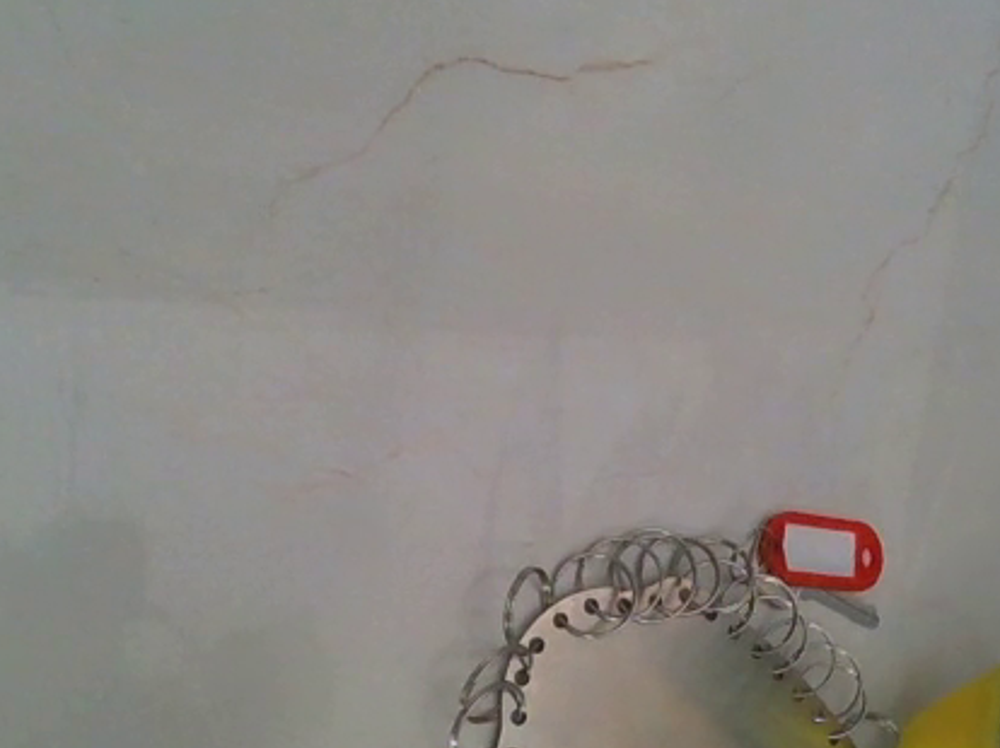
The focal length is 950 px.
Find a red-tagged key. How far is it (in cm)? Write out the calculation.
Position in the image: (812, 551)
Endpoints: (817, 587), (827, 517)
Apparent size = sqrt((827 - 817)**2 + (587 - 517)**2) = 71 px
Actual size ~ 2.1 cm
Depth = focal length * actual size / apparent size = 950 * 2.1 / 71 = 28.1 cm
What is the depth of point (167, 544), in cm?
21.0
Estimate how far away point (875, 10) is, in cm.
32.4
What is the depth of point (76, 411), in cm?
20.4
